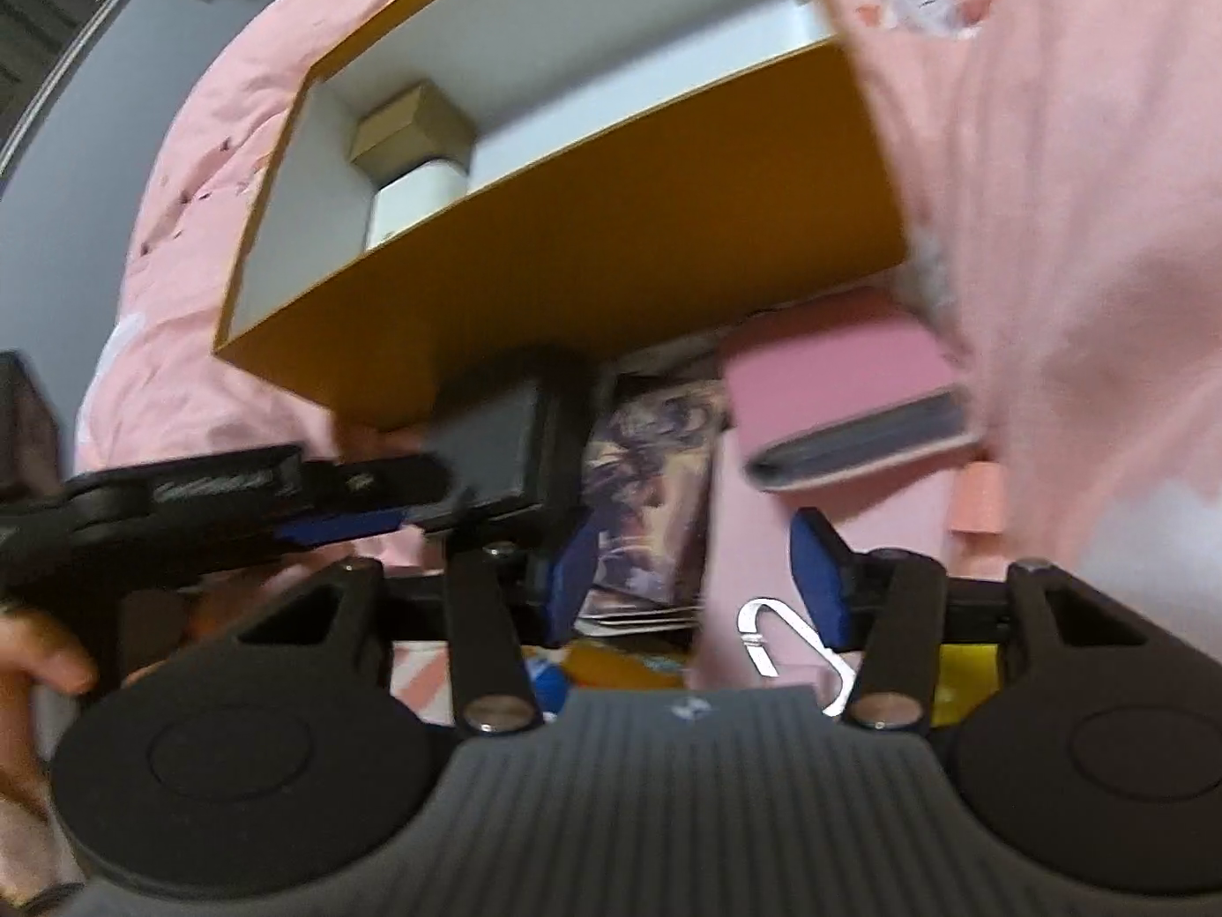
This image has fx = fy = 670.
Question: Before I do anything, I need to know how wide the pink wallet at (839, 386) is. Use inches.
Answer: 2.9 inches.

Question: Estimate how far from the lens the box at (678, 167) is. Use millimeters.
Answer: 186 millimeters.

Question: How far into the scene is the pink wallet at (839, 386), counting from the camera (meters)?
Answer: 0.210 meters.

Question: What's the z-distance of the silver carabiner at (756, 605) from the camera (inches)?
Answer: 7.7 inches.

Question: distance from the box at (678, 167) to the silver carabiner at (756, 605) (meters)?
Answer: 0.133 meters.

